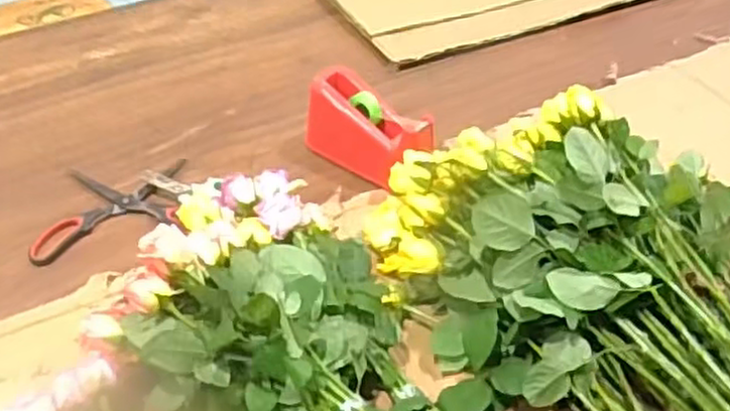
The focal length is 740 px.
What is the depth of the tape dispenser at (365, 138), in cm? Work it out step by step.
Opposite edges: (313, 78), (433, 149)
Actual size ≈ 19.0 cm
Size in pixels = √((433 - 313)² + (149 - 78)²) = 139 px
Distance = focal length · actual size / size in pixels = 740 · 19.0 / 139 = 101.2 cm
